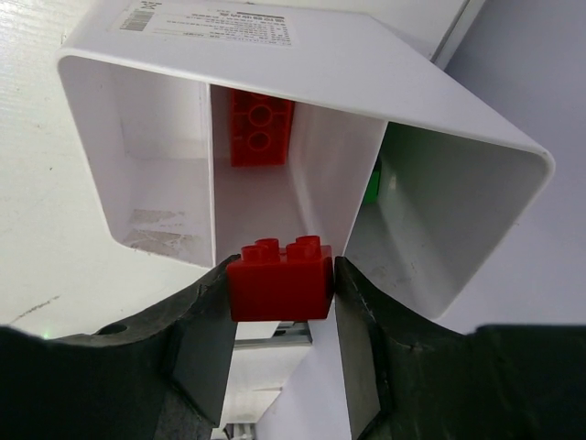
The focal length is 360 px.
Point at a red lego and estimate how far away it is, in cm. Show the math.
Pixel: (261, 118)
Opposite edges: (231, 128), (290, 130)
Size in the image = sqrt((290 - 231)^2 + (130 - 128)^2) = 59 px
Real size ≈ 3.3 cm
Depth = focal length * real size / size in the image = 360 * 3.3 / 59 = 20.1 cm
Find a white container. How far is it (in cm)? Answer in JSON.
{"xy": [145, 87], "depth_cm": 19.0}
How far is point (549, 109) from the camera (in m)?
0.196
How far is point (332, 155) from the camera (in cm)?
14.8
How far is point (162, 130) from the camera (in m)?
0.209
